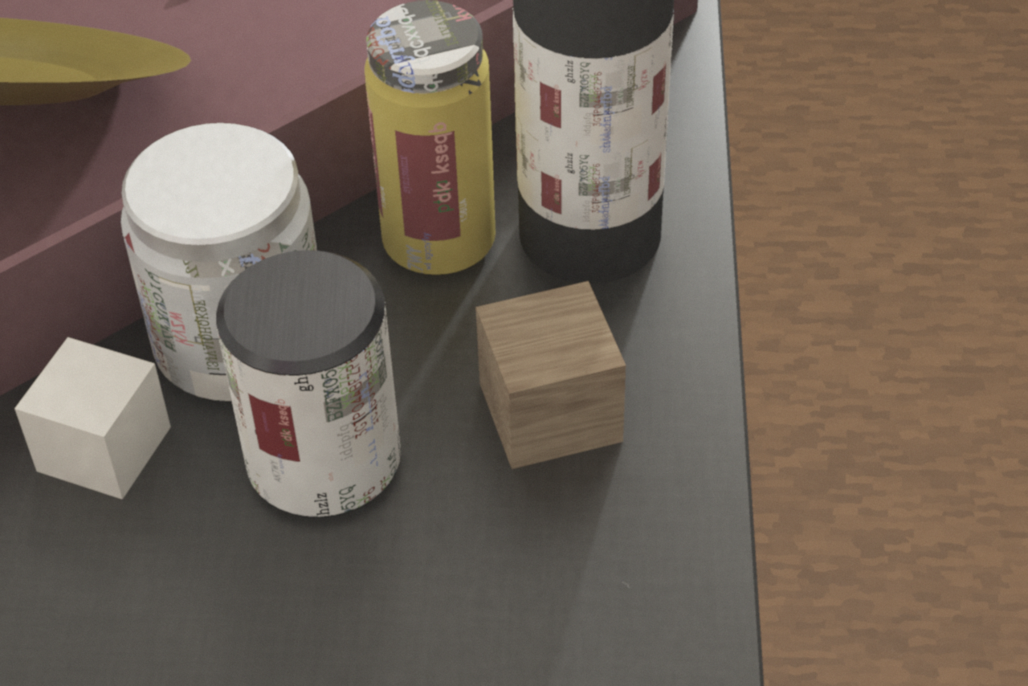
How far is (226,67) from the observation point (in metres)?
1.076

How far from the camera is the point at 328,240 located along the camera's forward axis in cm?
98.3

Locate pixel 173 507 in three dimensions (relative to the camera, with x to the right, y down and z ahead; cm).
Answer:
(-16.0, 7.7, 86.7)

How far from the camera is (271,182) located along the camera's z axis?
850 millimetres

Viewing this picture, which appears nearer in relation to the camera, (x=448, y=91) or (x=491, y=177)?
(x=448, y=91)

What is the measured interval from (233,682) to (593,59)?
0.323 meters

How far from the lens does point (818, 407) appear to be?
2094 mm

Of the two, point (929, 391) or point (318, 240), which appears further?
point (929, 391)

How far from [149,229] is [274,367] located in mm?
102

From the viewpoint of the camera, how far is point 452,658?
80.9 cm

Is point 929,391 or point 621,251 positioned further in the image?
point 929,391

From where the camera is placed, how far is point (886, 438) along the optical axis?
2.063 metres

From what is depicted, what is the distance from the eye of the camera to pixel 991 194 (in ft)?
7.608

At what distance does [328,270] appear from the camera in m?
0.815

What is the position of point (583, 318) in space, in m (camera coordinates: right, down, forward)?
(0.033, -0.012, 0.866)

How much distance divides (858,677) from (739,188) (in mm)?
719

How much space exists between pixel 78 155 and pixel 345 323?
1.002ft
